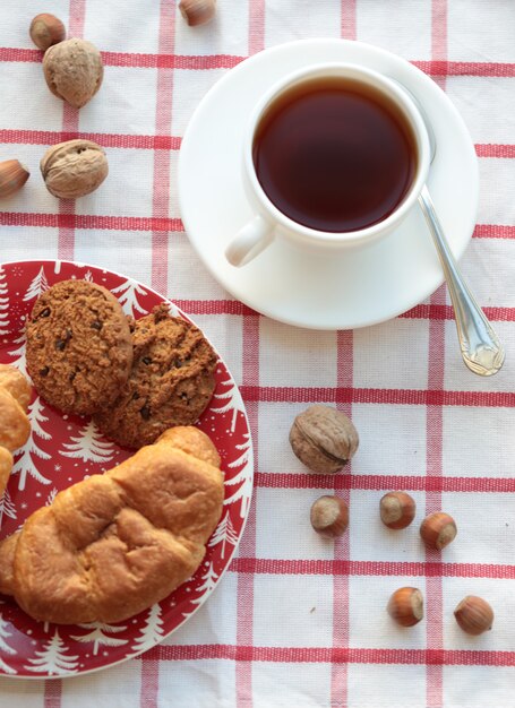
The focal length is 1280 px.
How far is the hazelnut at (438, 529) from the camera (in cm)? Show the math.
Edge pixels: (438, 512), (438, 552)
Physical span ~ 2.1 cm
Span in pixels = 552 - 512 = 40 px
Depth = focal length * physical span / span in pixels = 1280 * 2.1 / 40 = 67.2 cm
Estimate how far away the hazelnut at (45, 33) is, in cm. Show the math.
Edge pixels: (31, 40), (61, 20)
Physical span ~ 1.9 cm
Span in pixels = sqrt((61 - 31)**2 + (40 - 20)**2) = 36 px
Depth = focal length * physical span / span in pixels = 1280 * 1.9 / 36 = 67.6 cm
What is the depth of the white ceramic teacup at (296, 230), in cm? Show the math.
Edge pixels: (244, 164), (429, 164)
Physical span ~ 8.9 cm
Span in pixels = 429 - 244 = 185 px
Depth = focal length * physical span / span in pixels = 1280 * 8.9 / 185 = 61.6 cm
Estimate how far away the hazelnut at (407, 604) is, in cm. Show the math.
Edge pixels: (405, 586), (405, 627)
Physical span ~ 2.2 cm
Span in pixels = 627 - 586 = 41 px
Depth = focal length * physical span / span in pixels = 1280 * 2.2 / 41 = 68.7 cm
